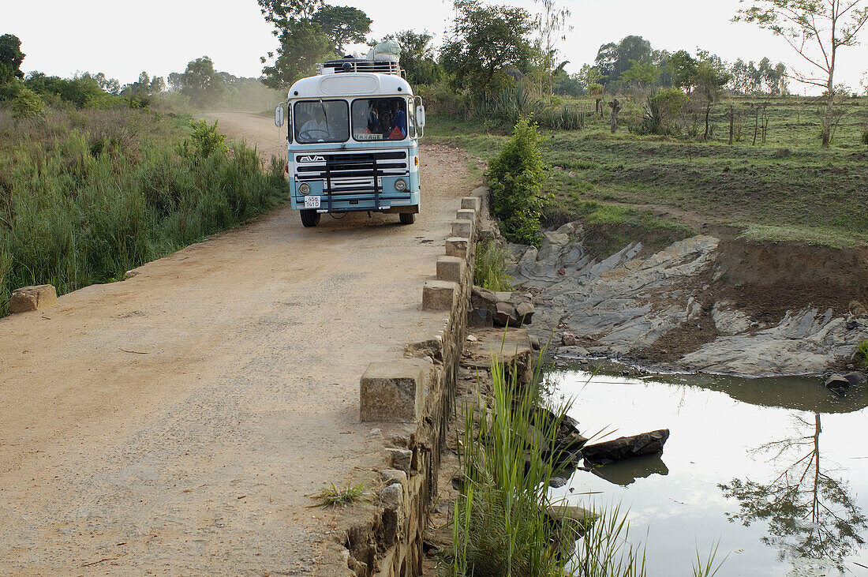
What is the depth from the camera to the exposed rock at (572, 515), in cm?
532.2
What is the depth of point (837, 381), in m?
9.03
